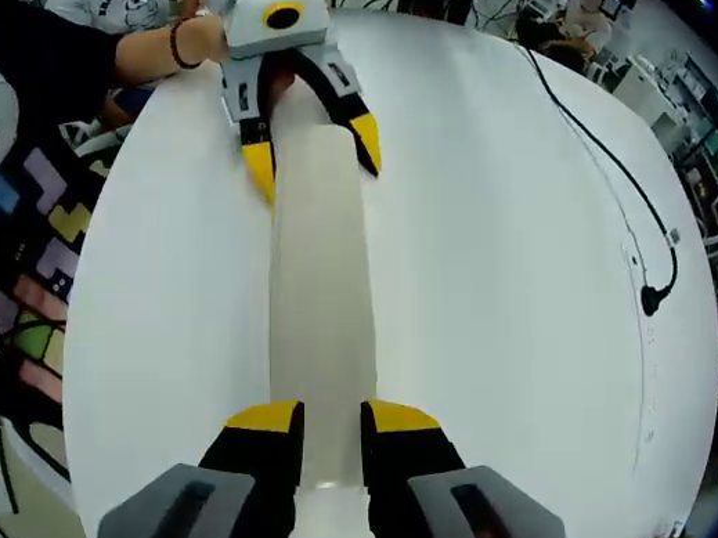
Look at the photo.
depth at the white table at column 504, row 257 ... 8.3 in
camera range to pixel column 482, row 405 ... 6.7 in
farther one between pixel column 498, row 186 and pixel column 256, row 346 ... pixel column 498, row 186
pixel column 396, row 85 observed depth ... 10.8 in
